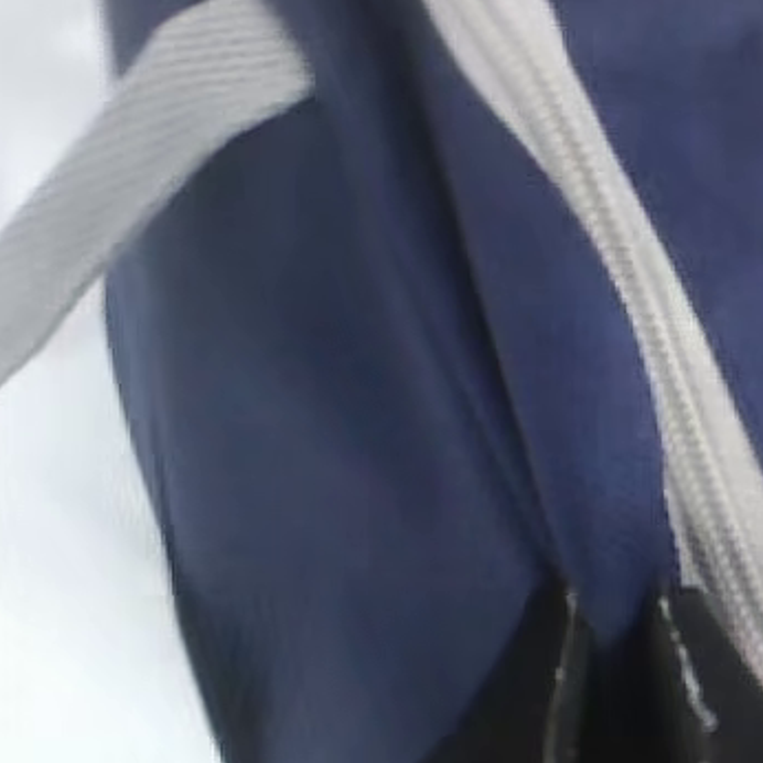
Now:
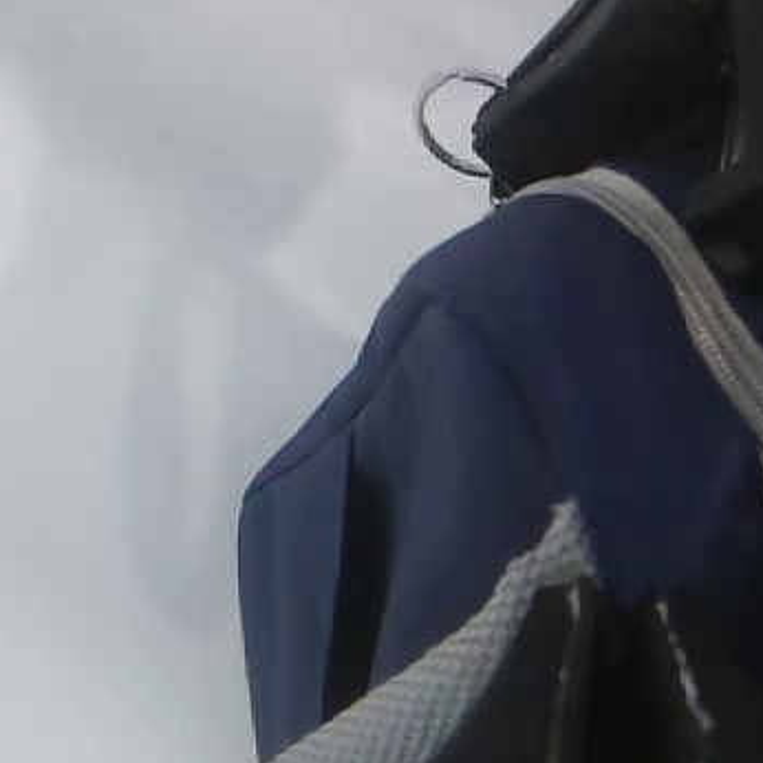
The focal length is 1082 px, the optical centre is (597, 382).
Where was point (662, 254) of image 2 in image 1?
out of view
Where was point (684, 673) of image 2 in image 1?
on the gripper
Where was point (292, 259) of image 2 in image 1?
hidden
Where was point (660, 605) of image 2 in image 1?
on the gripper
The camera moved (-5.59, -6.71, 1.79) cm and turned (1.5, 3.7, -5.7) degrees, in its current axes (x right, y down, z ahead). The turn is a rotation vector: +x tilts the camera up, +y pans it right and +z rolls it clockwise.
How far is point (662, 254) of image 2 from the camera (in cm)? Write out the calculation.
Match in image 1: out of view, so can't triangulate
Depth ≈ 13.5 cm
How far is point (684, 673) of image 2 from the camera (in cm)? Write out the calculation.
Match in image 1: it moves with the camera, so can't triangulate
Depth ≈ 9.7 cm
